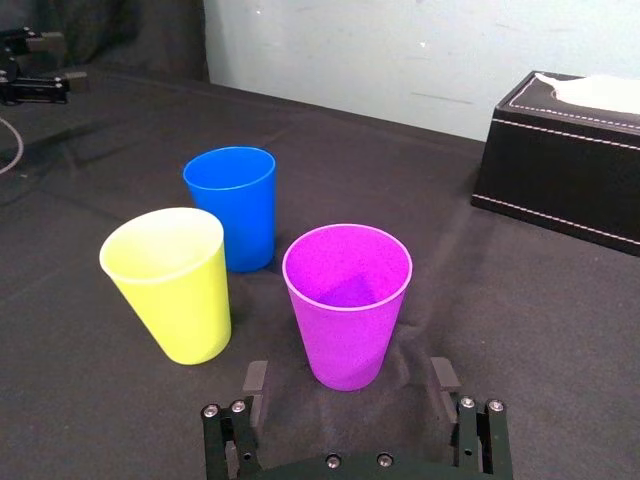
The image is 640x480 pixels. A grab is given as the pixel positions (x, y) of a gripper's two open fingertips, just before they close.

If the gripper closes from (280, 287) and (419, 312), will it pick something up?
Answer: Yes

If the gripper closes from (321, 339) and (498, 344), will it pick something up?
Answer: No

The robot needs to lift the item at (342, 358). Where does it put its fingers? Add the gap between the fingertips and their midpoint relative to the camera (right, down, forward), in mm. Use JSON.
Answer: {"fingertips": [[267, 300], [426, 304]], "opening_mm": 85, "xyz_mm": [12, 30, 212]}

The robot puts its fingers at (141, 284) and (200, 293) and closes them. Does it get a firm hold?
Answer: No

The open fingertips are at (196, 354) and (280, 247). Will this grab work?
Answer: No

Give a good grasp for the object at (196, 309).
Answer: [[98, 307], [246, 256]]

